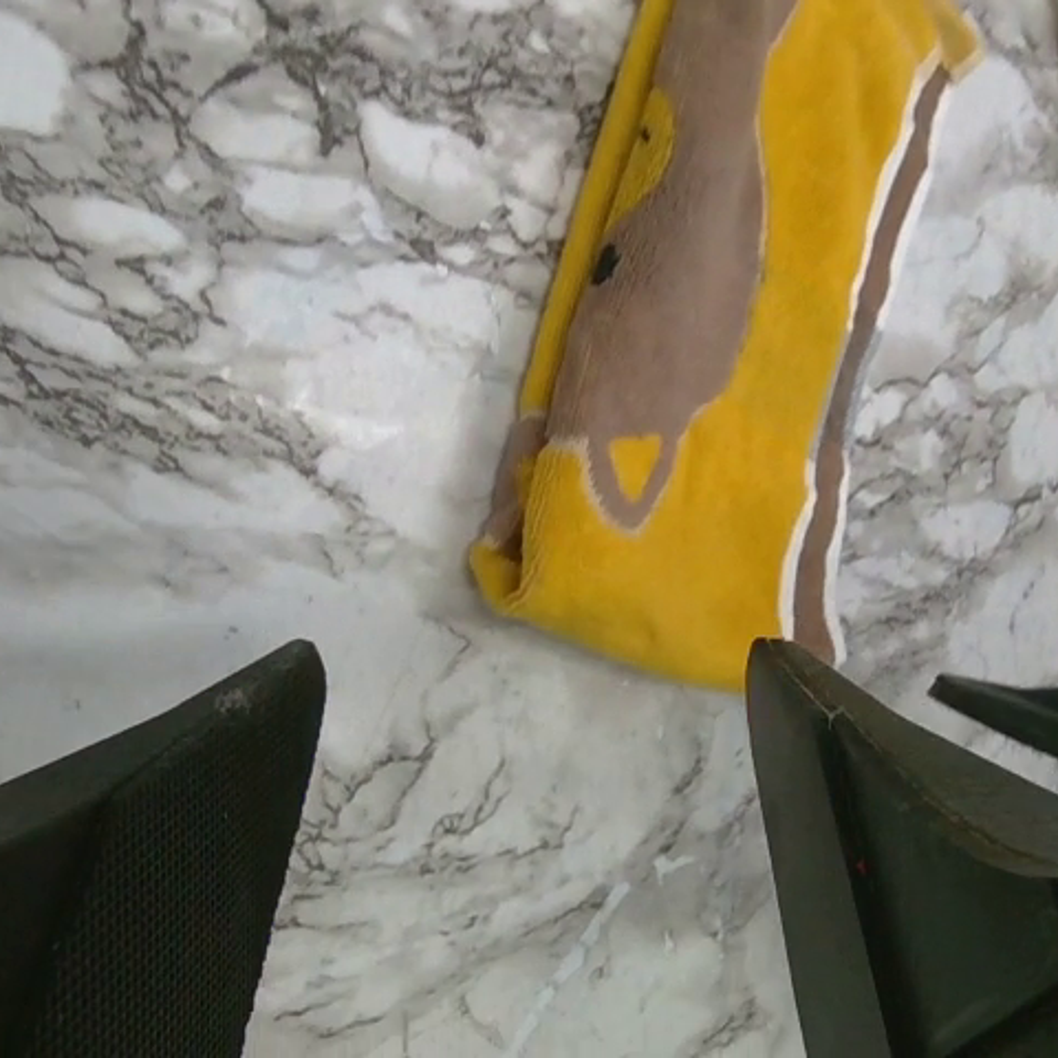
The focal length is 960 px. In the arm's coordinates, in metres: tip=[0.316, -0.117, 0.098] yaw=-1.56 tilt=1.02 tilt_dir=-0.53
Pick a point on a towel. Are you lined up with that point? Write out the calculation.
Towel: pixel (657, 541)
Where the gripper would land if lowered straight down: (294, 606)
Error right in the picture ≈ 0.093 m
Error up in the picture ≈ 0.012 m
Picture right, in the arm's axes = (cos(yaw), sin(yaw)) = (cos(-1.56), sin(-1.56)) = (0.011, -1.000)
Picture up, in the arm's axes = (-sin(yaw), cos(yaw)) = (1.000, 0.011)
Move = error right × picture right + error up × picture up = 0.093 × (0.011, -1.000) + 0.012 × (1.000, 0.011) = (0.013, -0.093) m
New position = tip + move = (0.316, -0.117) + (0.013, -0.093) = (0.329, -0.210) m
Distance to move = √(0.013² + (-0.093)²) = 0.094 m
Lined up (within 0.02 m)? 0.094 ≥ 0.02, so no
